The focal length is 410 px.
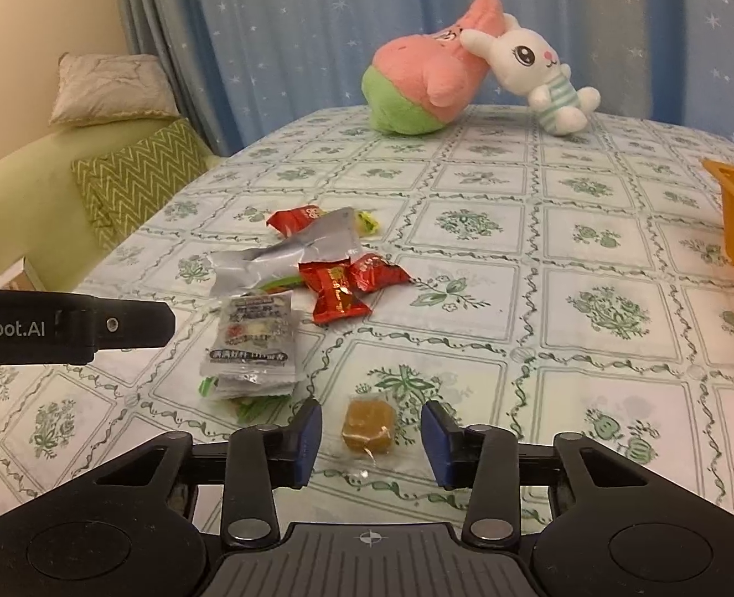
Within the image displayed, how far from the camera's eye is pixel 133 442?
182mm

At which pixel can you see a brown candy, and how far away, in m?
(366, 423), 0.165 m

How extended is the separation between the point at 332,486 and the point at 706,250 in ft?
1.015

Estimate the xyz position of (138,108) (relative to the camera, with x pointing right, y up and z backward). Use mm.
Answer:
(-706, 591, -1046)

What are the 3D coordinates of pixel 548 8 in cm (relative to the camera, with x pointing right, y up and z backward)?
(33.7, 54.4, -58.0)

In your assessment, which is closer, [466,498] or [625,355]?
[466,498]

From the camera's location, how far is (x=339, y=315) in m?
0.231

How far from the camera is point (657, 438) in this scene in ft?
0.463

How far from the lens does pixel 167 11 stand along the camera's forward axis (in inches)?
39.28

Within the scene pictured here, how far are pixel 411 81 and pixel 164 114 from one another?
1026 mm

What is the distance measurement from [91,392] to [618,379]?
29.9 cm

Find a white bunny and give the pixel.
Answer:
(543, 72)

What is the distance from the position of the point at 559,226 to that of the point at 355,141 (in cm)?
31.6

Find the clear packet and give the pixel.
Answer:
(252,340)

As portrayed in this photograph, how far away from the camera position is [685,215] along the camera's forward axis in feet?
0.904

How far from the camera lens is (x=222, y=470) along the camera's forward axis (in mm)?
84

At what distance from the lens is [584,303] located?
21.7 centimetres

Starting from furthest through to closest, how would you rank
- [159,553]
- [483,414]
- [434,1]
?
1. [434,1]
2. [483,414]
3. [159,553]

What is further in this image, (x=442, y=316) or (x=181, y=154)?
(x=181, y=154)

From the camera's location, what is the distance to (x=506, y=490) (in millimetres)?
66
